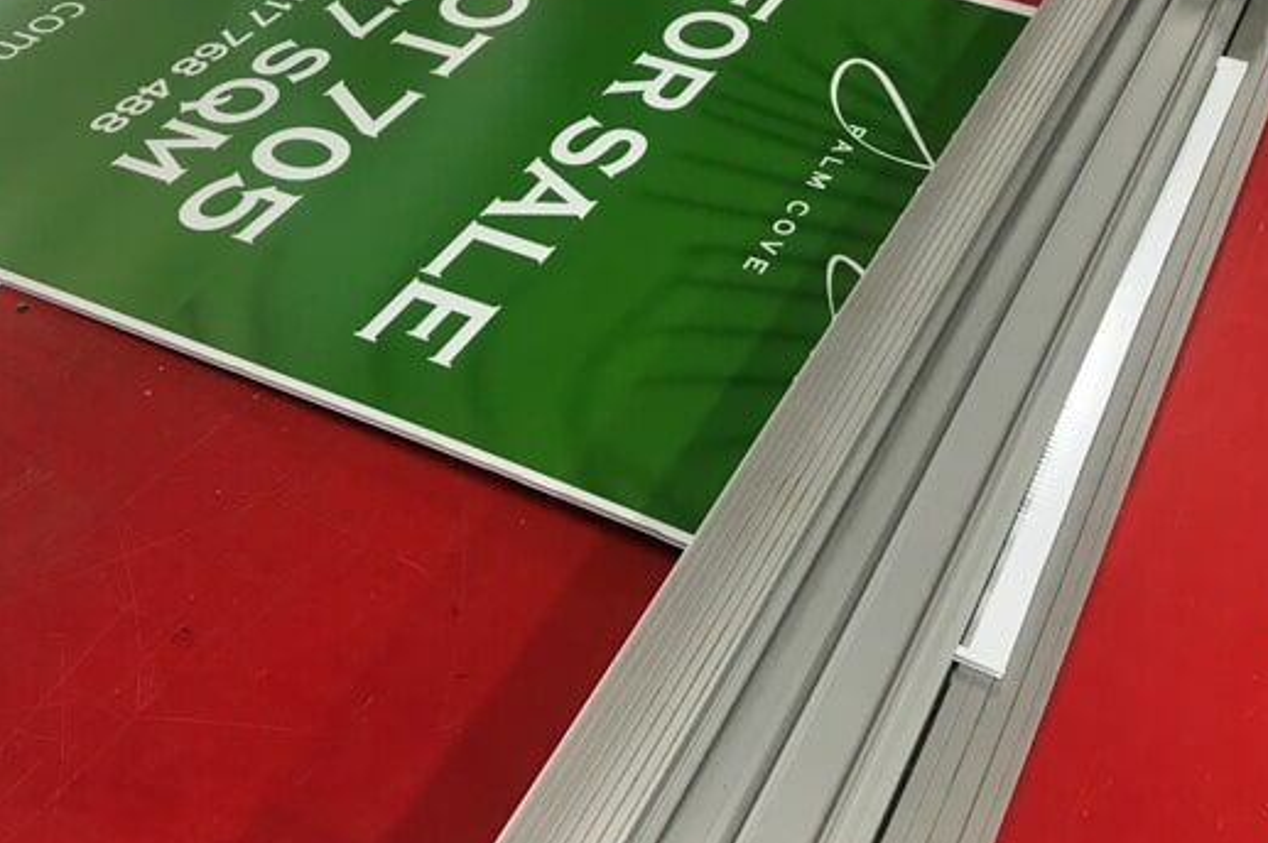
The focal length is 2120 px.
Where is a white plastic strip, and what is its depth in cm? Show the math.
Position in the image: (1092, 393)
Opposite edges: (974, 667), (1234, 60)
Apparent span = √((1234 - 974)² + (667 - 60)²) = 660 px
Physical span ≈ 54.7 cm
Depth = focal length × physical span / apparent span = 2120 × 54.7 / 660 = 175.7 cm
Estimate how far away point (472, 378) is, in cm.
179.7
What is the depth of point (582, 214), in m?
1.922
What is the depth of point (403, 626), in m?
1.689
